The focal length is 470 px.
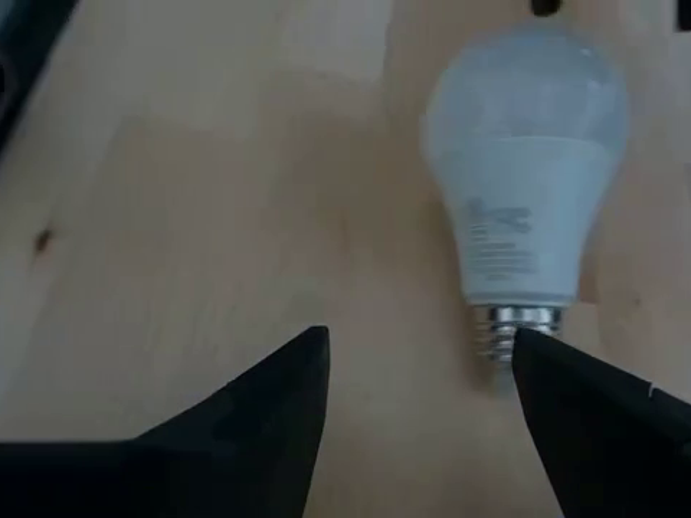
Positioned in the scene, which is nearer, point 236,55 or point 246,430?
point 246,430

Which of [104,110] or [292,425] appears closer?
[292,425]

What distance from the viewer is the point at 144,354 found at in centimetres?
13.3

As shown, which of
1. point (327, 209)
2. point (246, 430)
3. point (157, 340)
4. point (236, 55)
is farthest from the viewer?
point (236, 55)

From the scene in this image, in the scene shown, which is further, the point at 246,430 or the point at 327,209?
the point at 327,209

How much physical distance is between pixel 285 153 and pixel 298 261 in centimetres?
4.0

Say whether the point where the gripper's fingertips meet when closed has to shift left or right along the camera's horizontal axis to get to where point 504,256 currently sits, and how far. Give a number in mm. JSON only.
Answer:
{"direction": "right", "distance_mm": 22}

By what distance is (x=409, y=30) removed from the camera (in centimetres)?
18.9

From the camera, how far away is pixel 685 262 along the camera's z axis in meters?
0.159

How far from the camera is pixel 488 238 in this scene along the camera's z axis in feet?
0.379

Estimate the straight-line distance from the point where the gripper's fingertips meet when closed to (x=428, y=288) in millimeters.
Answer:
41

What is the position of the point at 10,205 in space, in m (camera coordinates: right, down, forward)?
(-0.100, -0.016, 0.147)

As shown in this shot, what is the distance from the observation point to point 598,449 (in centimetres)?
7.0

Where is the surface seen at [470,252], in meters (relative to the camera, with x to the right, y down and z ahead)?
(0.032, -0.002, 0.119)

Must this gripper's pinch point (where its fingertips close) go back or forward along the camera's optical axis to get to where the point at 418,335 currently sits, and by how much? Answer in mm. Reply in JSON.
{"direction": "forward", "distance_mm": 33}

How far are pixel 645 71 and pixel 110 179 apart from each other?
8.51 inches

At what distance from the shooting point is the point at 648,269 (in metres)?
0.156

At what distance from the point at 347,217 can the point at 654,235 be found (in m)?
0.111

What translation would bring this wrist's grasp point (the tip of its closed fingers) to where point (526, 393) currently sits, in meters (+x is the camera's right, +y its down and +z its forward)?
(0.020, 0.009, -0.013)

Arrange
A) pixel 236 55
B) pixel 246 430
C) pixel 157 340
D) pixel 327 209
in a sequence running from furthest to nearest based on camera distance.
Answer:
pixel 236 55 > pixel 327 209 > pixel 157 340 > pixel 246 430

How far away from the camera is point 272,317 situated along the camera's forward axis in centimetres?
14.0

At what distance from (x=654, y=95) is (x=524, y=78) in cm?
11.5

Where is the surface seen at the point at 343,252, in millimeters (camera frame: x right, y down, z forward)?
(0, -2, 150)

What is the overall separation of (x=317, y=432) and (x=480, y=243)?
0.197 ft

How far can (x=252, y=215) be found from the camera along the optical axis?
5.98 inches

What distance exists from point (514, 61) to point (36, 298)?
145 mm

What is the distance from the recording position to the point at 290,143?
0.164 metres
